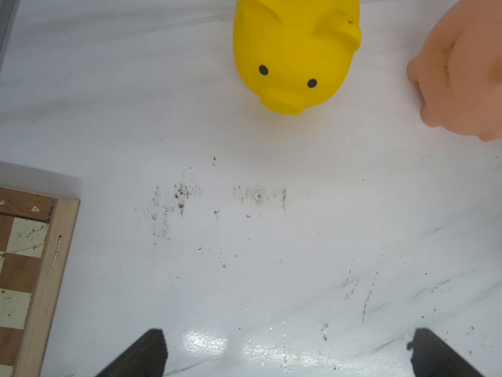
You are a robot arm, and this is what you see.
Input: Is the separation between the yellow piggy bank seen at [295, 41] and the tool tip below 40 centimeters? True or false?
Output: true
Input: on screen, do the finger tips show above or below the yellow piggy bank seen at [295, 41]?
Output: below
